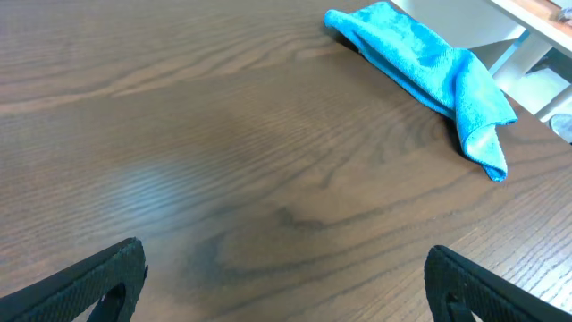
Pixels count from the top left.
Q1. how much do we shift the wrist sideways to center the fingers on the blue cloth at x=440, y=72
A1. Right by 198 mm.

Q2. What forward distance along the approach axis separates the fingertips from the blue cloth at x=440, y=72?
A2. About 312 mm.

